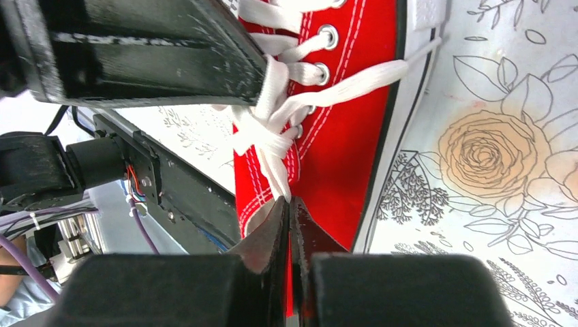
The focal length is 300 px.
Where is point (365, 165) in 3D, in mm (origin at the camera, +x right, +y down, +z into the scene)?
(33, -1, 134)

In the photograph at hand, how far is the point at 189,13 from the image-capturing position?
0.103 meters

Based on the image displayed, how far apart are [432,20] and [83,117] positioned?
57.0 centimetres

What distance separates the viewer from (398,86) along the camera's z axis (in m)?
0.114

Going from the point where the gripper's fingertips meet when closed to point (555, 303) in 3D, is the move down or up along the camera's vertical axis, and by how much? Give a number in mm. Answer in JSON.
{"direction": "down", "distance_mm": 41}

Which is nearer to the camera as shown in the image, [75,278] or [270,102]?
[75,278]

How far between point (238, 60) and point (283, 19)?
0.029 metres

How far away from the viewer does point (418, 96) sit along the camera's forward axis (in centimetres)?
12.9

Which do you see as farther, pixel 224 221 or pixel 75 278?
pixel 224 221

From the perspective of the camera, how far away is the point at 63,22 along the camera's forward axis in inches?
3.59

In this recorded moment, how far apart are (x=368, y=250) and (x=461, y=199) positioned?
6.8cm

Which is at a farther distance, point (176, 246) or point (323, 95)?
point (176, 246)

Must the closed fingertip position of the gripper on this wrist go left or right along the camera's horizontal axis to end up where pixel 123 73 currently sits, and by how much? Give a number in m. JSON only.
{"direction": "left", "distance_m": 0.061}

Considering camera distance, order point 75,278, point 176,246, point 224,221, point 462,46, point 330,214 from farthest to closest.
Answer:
point 176,246, point 224,221, point 330,214, point 462,46, point 75,278

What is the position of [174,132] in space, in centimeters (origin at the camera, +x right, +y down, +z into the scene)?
(-12.6, -3.7, 31.5)

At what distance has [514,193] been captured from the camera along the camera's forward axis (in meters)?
0.124

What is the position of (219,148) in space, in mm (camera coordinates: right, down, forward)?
(-64, -17, 264)

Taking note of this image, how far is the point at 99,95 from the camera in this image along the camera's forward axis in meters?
0.104

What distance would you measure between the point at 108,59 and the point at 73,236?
4.280ft

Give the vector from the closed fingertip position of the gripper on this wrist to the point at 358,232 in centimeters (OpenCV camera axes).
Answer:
(3.5, 1.5, 0.2)

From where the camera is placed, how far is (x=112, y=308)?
0.030 m

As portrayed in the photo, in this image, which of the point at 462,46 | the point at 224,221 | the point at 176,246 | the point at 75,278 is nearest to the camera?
the point at 75,278

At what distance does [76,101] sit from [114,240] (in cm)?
68.6

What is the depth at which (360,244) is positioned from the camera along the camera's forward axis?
0.165 metres

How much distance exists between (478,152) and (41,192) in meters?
0.409

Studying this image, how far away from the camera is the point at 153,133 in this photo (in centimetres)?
35.2

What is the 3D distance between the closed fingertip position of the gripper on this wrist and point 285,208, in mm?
24
